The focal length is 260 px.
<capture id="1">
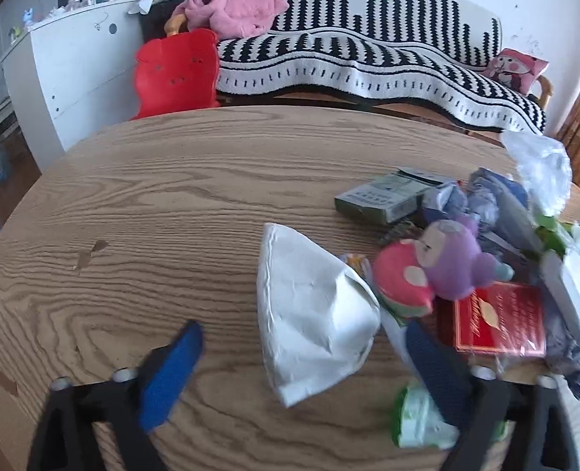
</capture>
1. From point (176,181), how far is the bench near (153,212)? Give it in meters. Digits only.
0.046
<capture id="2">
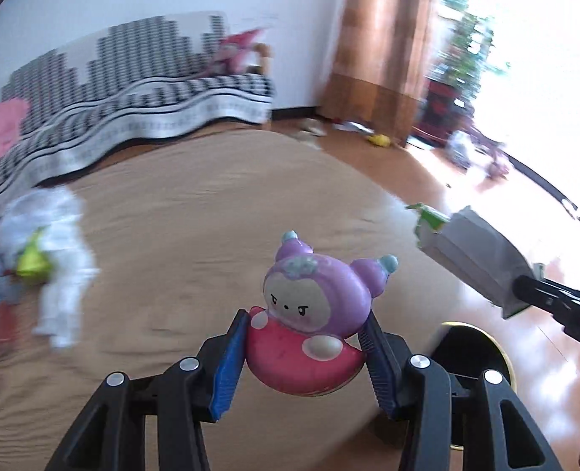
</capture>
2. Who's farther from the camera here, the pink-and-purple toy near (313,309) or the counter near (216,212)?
counter
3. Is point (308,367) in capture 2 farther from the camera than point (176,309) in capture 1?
no
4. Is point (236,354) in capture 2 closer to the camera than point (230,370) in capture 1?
yes
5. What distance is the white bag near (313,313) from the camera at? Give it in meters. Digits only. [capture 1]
0.092
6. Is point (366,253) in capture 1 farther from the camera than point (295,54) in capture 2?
no
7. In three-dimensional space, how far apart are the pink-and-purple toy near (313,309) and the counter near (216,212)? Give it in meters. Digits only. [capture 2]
0.236
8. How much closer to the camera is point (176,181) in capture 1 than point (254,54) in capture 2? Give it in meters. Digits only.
0.764
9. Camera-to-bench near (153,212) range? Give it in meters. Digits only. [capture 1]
0.213
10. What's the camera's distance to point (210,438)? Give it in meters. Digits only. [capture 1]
0.103
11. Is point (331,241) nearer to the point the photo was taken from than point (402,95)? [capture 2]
yes
